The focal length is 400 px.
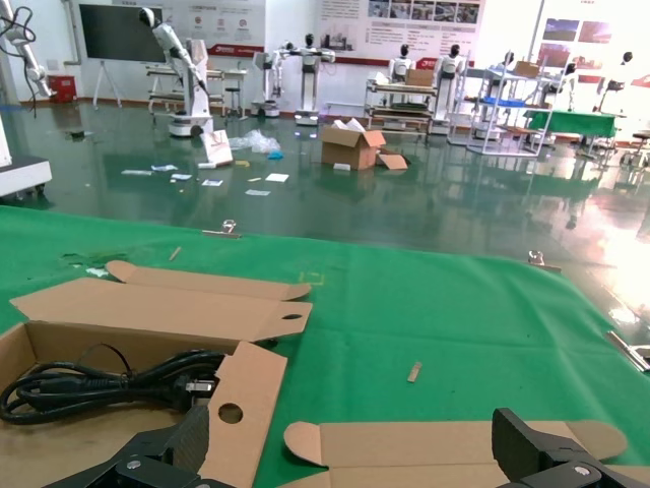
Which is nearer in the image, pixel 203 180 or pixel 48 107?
pixel 203 180

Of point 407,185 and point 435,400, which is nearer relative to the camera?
point 435,400

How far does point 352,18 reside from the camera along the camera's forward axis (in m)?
5.653

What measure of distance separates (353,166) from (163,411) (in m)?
3.927

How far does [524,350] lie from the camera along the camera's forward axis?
0.503 m

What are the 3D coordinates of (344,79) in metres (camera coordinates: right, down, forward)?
(0.264, -2.490, 5.930)

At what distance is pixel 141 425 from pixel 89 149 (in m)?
4.473

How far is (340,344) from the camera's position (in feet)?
1.603

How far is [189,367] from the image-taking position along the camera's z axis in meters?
0.368

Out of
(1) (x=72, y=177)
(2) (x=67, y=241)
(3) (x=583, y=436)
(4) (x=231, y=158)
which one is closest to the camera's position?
(3) (x=583, y=436)

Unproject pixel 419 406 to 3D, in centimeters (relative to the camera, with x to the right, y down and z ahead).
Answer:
(9.5, 16.4, 40.8)

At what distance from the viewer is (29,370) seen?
40.2 cm

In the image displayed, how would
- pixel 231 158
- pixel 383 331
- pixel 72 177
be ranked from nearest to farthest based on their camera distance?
pixel 383 331, pixel 72 177, pixel 231 158

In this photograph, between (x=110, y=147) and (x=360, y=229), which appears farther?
(x=110, y=147)

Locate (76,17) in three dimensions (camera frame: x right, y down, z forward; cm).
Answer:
(-343.2, -313.4, 539.0)

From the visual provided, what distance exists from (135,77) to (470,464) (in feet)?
21.831

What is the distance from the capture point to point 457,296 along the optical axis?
61.2cm

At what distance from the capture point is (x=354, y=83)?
19.466 ft

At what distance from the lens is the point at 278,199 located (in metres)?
3.267

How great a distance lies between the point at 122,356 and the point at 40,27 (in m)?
6.771

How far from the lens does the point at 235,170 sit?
3865 mm

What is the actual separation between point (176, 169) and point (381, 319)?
3573 millimetres

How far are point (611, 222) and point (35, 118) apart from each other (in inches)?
255.01
